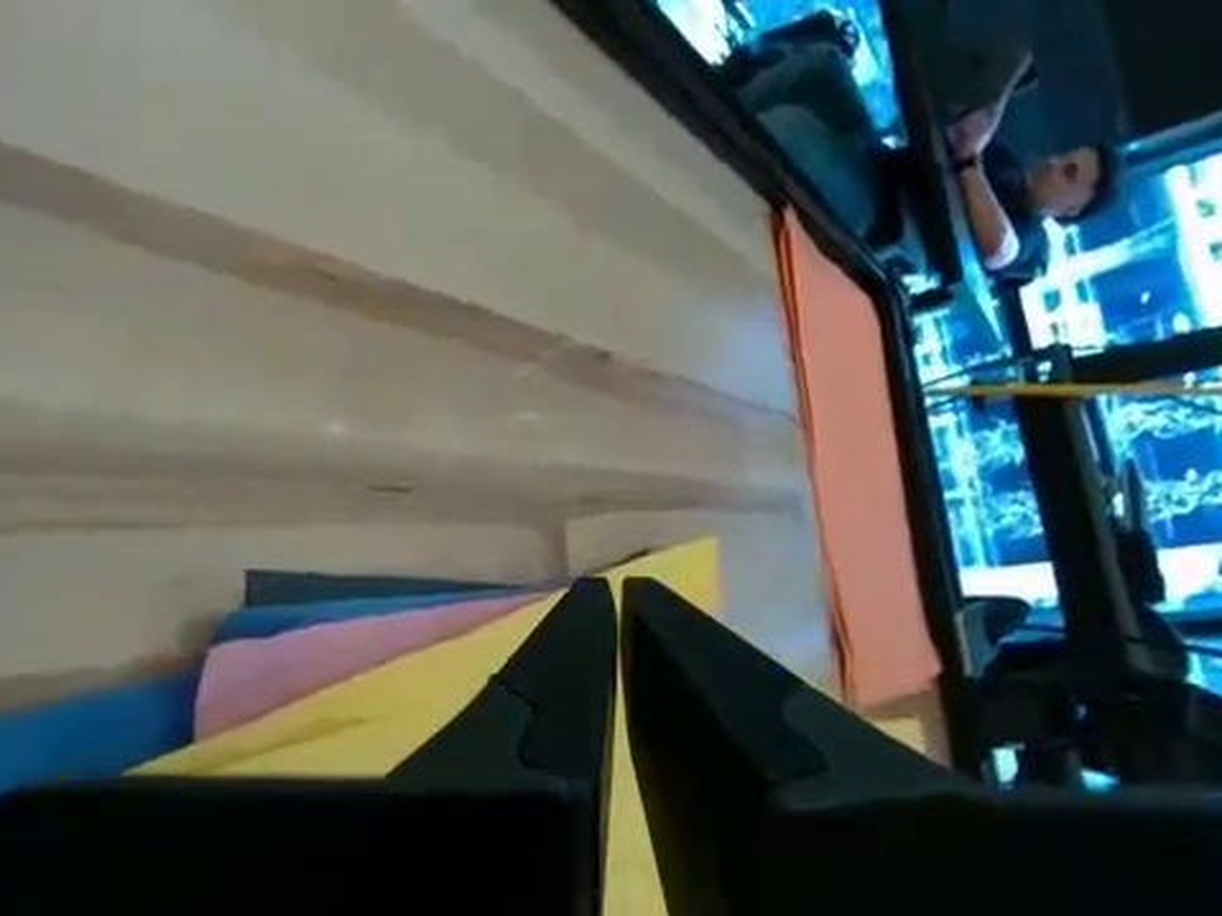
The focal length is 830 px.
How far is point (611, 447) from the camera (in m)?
0.306
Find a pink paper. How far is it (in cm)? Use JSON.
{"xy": [266, 672], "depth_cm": 16.1}
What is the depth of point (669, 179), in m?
0.410
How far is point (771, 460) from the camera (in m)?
0.458
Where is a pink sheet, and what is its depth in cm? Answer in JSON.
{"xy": [883, 646], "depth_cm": 57.2}
